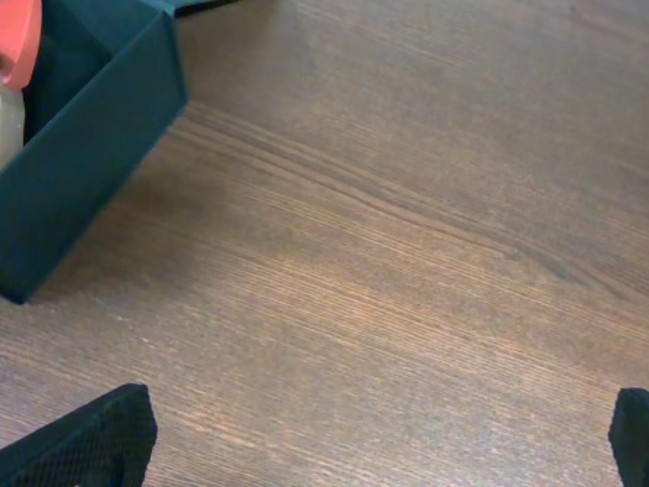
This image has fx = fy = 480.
In this image, the box at (x=104, y=94) sits on the gripper's left.
Going by the hand-eye camera, the hand must shift toward the box at (x=104, y=94) up.
For the fingertips to be even with the box at (x=104, y=94), the arm must advance 0.20 metres.
